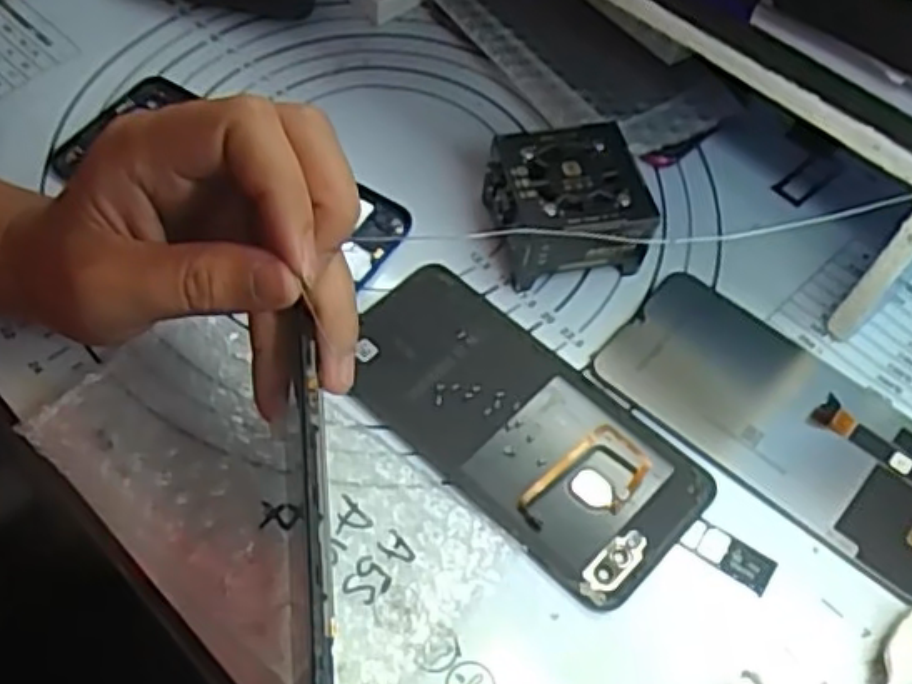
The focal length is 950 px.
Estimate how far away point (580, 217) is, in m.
0.39
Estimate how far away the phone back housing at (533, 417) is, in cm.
37.0
